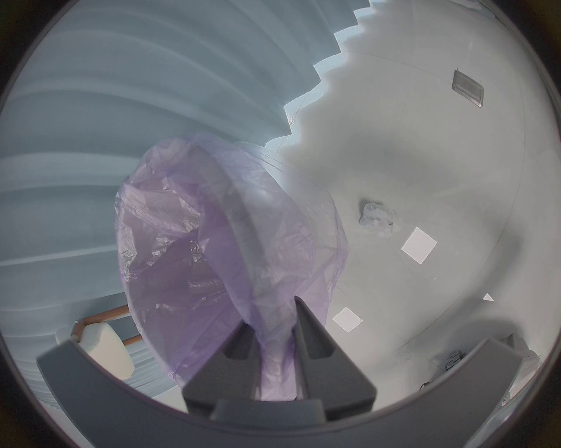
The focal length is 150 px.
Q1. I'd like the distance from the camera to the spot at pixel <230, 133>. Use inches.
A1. 16.1

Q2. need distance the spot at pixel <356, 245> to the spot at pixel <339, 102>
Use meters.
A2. 0.483

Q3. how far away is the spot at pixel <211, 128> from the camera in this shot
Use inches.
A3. 14.1

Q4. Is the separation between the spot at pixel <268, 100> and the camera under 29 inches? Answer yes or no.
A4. Yes

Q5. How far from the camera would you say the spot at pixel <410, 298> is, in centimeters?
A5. 35.0

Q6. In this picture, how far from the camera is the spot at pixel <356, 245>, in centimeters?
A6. 44.3

